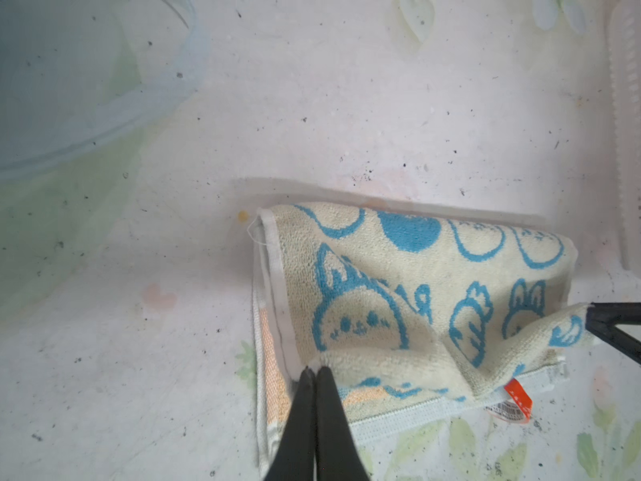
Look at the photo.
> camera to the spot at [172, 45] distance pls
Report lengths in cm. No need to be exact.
14 cm
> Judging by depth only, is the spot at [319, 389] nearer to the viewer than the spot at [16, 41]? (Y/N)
Y
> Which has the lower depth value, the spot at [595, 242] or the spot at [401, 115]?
The spot at [401, 115]
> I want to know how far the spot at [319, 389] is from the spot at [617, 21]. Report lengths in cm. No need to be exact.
46 cm
